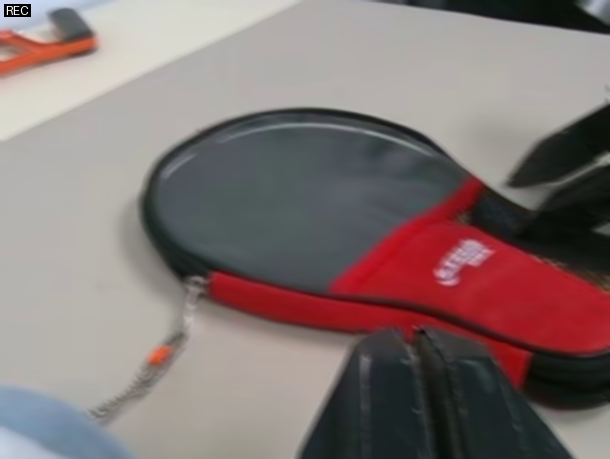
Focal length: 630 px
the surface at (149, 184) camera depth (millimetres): 370
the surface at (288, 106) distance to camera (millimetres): 489
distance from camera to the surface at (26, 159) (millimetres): 433
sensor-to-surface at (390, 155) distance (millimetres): 395
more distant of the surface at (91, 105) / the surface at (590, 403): surface at (91, 105)
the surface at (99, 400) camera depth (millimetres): 252
